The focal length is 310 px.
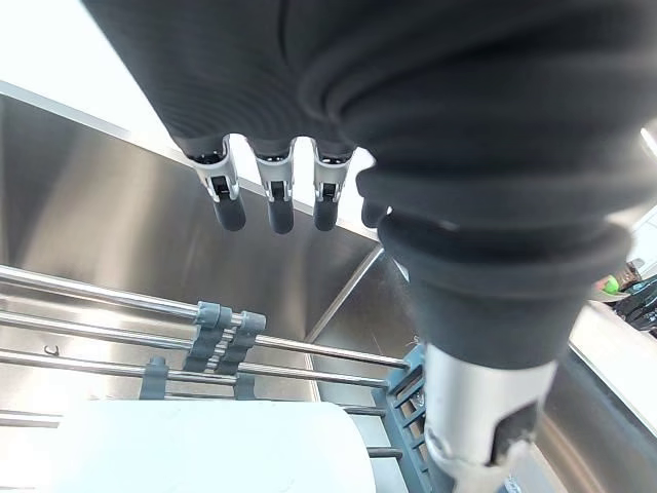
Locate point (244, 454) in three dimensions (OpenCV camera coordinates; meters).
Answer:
(-0.040, 0.088, 0.137)

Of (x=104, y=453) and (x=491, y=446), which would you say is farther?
(x=104, y=453)

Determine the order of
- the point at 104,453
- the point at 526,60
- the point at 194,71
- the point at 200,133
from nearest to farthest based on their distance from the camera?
the point at 526,60
the point at 194,71
the point at 200,133
the point at 104,453

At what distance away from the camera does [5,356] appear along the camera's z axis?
12.7cm

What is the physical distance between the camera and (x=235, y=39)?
60mm

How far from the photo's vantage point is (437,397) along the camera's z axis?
0.260 ft

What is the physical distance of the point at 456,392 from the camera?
73mm

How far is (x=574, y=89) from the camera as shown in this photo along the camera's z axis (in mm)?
46

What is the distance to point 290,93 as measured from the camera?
7.3 cm

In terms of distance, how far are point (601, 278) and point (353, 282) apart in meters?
0.410

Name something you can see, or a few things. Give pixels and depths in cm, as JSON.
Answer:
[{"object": "cup", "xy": [206, 463], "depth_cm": 12.9}]

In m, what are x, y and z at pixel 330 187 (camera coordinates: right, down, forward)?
(-0.003, -0.036, 0.166)

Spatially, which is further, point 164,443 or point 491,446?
point 164,443

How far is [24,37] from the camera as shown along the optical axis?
0.348 m

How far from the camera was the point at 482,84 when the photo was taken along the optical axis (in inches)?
1.93

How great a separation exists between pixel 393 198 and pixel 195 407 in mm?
135

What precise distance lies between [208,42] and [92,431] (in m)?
0.150

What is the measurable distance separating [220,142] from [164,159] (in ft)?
0.752
